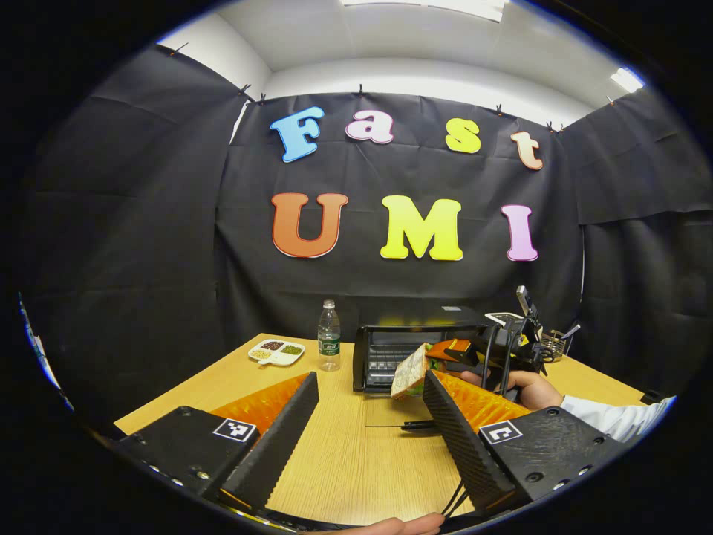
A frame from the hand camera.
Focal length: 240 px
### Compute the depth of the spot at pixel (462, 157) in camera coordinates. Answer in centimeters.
It's 90 cm away.

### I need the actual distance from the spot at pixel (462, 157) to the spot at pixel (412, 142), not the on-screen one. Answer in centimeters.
Roughly 24 cm.

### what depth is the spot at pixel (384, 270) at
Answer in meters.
That's 0.93 m.

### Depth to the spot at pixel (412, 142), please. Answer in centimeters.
Close to 94 cm.

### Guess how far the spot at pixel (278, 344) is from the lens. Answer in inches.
28 in.

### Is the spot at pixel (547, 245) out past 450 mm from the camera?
yes

